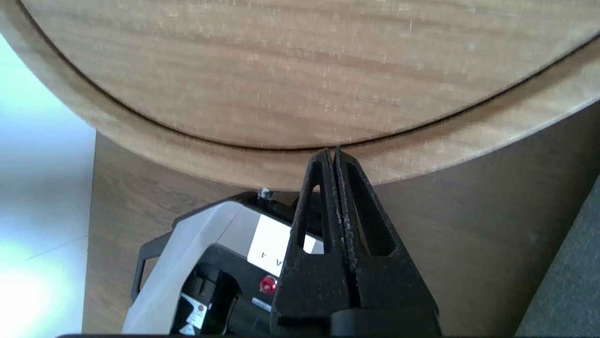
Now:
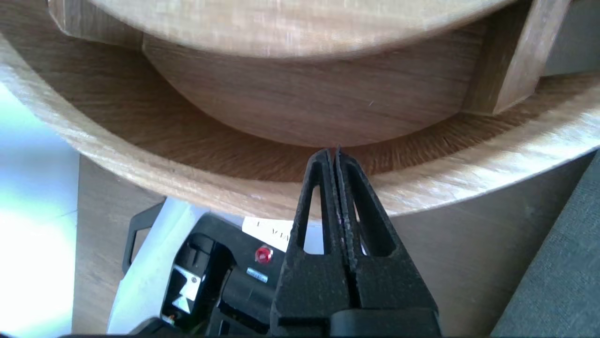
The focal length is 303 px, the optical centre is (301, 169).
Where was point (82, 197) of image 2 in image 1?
[93, 223]
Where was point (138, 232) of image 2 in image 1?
[147, 260]
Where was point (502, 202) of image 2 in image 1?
[506, 228]
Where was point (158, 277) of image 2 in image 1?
[166, 305]
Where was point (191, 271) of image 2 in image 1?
[198, 299]
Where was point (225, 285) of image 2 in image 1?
[231, 313]
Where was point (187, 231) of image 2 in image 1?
[195, 260]
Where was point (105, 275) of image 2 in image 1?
[114, 300]
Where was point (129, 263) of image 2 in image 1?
[138, 290]
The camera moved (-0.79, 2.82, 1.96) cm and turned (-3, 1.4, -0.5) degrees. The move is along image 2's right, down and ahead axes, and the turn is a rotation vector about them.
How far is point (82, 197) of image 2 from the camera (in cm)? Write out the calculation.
In image 1: (93, 223)
Lens distortion: small
Corrected for the turn = (93, 223) rotated by (3, -1.4, 0.5) degrees = (83, 206)
Shift in y = 206 - 197 = 9 px, too small to triangulate
Estimated depth ≈ 96.8 cm
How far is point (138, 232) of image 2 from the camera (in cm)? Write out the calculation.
In image 1: (147, 260)
Lens distortion: small
Corrected for the turn = (147, 260) rotated by (3, -1.4, 0.5) degrees = (139, 243)
Shift in y = 243 - 232 = 11 px
Pixels from centre = 243 - 169 = 74 px
Depth = (focal length * move down - pixels from centre * move ahead) / shift = (303 * 2.82 - 74 * 1.96) / 11 = (854.46 - 145.04) / 11 = 709.42 / 11 = 64.5 cm
